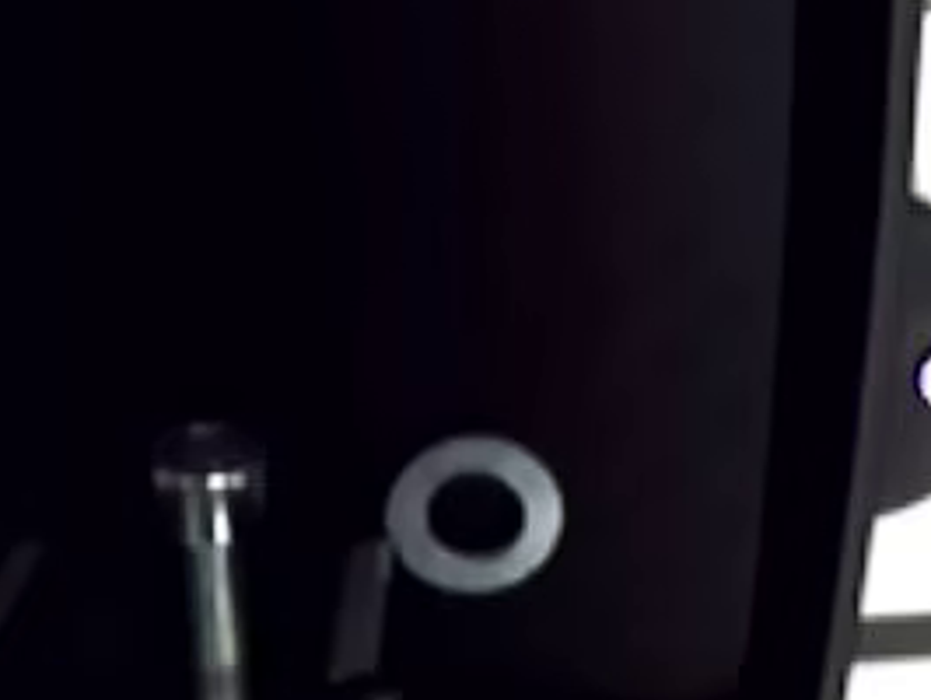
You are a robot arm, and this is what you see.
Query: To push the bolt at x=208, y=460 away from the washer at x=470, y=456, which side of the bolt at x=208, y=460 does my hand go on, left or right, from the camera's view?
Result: Right.
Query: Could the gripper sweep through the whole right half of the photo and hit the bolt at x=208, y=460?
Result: No.
